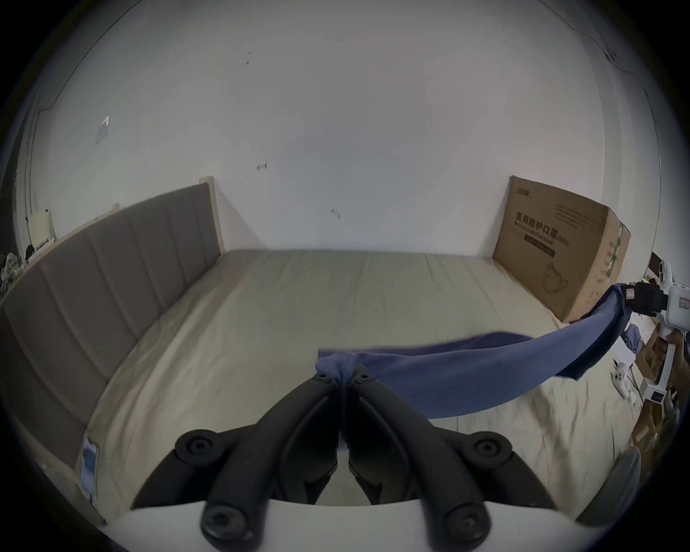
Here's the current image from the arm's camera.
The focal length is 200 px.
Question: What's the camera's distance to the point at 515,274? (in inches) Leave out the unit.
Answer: 32.2

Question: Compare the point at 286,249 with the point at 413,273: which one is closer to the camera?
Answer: point at 413,273

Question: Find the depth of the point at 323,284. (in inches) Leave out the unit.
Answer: 26.8

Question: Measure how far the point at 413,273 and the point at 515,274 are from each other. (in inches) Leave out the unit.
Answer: 23.9

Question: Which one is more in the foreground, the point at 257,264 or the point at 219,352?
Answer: point at 219,352

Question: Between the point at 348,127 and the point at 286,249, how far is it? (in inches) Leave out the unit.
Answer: 24.4

